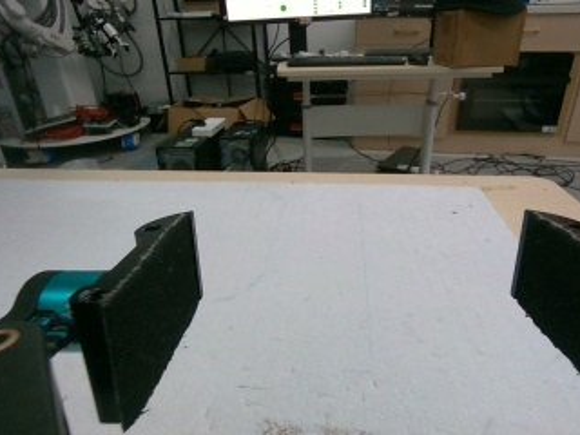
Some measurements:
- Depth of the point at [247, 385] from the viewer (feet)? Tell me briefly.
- The depth at the point at [247, 385] is 0.6 ft.
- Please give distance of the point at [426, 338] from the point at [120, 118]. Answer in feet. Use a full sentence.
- Measured in 3D, the distance from the point at [426, 338] to the point at [120, 118] is 10.4 ft.
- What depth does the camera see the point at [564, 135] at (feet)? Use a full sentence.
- Looking through the camera, the point at [564, 135] is about 7.7 ft away.
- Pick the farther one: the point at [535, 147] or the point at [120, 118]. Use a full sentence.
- Ranking the point at [535, 147] and the point at [120, 118] by depth, the farther comes out as the point at [120, 118].
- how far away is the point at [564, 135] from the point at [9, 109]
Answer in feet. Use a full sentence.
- distance from the point at [9, 109] to the point at [564, 135] is roughly 11.6 ft
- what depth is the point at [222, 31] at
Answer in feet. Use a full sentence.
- The estimated depth of the point at [222, 31] from the camera is 10.5 ft.
